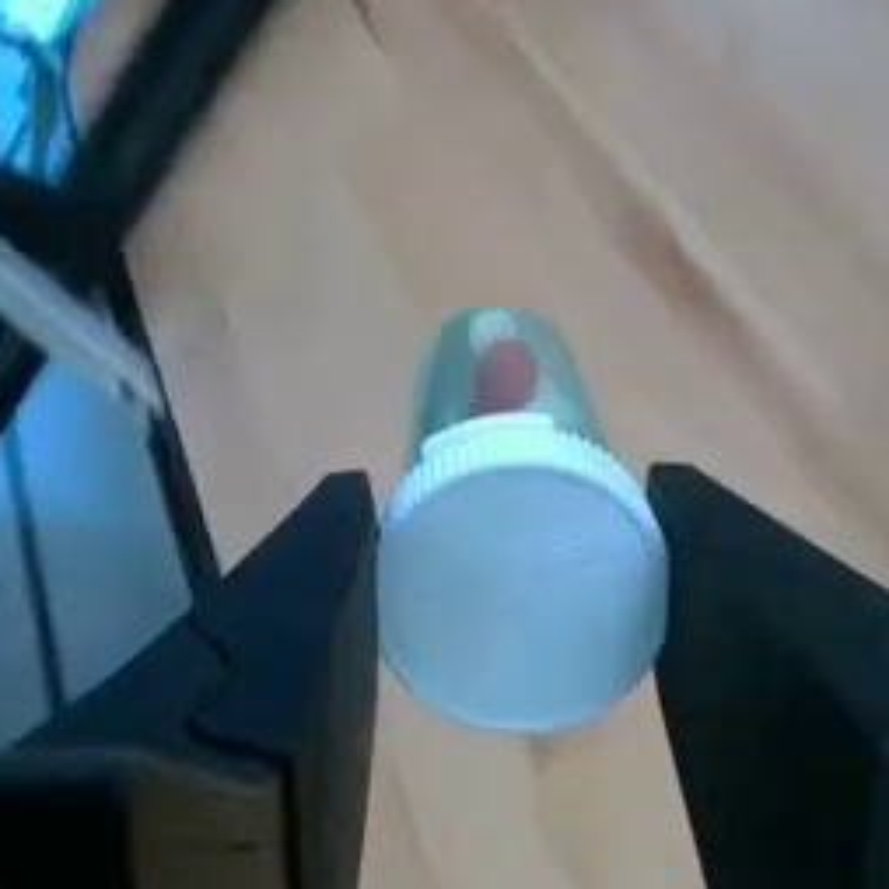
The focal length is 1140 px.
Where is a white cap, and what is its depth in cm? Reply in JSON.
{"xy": [519, 554], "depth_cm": 9.4}
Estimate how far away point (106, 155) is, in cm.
58.1
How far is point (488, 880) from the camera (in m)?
0.32
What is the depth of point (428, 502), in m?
0.09
